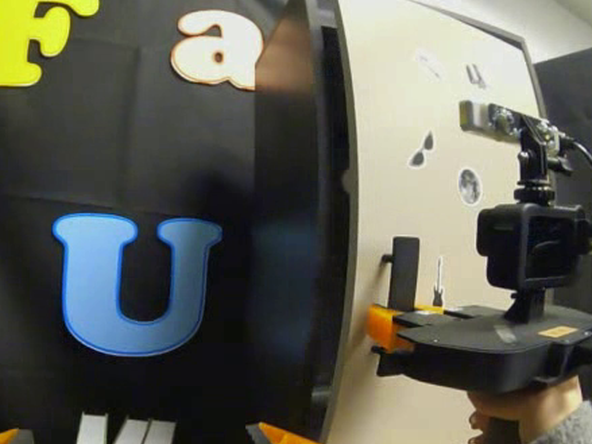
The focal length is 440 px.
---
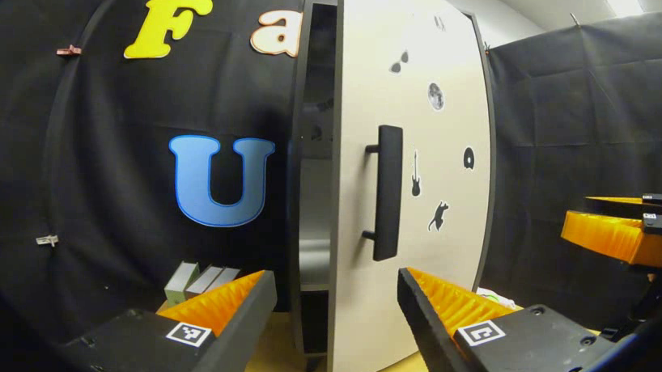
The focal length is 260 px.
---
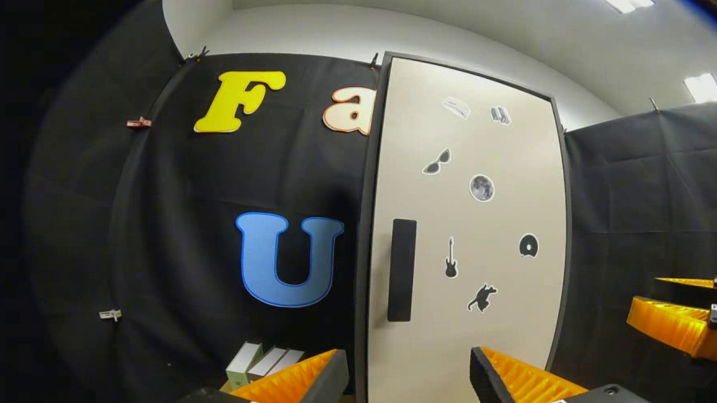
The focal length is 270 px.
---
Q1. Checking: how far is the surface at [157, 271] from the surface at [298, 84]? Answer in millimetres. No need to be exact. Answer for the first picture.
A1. 499 millimetres.

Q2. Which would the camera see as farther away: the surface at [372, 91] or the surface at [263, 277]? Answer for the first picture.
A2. The surface at [263, 277].

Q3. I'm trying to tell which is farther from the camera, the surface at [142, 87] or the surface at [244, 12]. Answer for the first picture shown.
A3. The surface at [244, 12].

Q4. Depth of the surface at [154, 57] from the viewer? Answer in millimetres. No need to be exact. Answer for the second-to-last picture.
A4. 607 millimetres.

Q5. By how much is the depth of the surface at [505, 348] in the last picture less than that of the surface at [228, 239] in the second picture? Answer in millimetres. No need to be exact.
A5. 445 millimetres.

